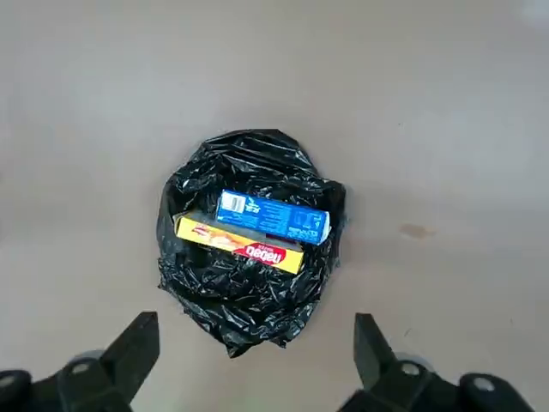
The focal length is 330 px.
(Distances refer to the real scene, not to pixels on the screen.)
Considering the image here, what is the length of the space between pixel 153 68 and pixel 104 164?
189 mm

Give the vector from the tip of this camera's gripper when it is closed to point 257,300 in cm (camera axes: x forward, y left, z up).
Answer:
(47.1, 2.6, -11.9)

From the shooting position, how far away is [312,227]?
55.0 cm

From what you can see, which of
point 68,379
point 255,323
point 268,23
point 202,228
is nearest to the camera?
point 68,379

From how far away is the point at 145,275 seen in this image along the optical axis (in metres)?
0.629

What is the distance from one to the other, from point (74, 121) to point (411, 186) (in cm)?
60.6

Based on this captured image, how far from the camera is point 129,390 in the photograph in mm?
120

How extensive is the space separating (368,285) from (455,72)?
405 mm

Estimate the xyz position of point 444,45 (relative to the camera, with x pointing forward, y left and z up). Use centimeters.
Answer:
(55.2, -28.2, 27.7)

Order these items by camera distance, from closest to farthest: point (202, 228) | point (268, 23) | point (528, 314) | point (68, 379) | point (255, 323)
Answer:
point (68, 379)
point (202, 228)
point (268, 23)
point (255, 323)
point (528, 314)

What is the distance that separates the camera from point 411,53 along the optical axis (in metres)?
0.554

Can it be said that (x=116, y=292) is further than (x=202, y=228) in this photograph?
Yes

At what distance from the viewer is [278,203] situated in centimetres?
54.3

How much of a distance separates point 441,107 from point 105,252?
0.658m

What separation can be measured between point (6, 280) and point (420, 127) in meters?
0.818

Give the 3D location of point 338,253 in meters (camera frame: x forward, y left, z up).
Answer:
(0.569, -0.107, -0.073)

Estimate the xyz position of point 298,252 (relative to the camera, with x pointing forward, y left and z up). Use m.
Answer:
(0.522, -0.036, -0.066)

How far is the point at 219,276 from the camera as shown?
2.043 ft

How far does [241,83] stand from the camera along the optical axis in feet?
1.850

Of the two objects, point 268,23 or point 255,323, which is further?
point 255,323

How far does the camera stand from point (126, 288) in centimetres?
63.4

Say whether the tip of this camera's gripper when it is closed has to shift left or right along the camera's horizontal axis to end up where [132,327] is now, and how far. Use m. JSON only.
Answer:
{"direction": "left", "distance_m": 0.046}

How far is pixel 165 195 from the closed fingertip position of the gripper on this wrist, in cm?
42.9

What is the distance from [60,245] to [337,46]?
61.3 cm

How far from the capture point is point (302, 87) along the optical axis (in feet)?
1.855

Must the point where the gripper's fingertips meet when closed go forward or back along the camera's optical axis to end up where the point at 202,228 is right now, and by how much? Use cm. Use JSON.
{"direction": "forward", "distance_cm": 35.7}

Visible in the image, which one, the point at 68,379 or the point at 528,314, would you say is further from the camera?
the point at 528,314
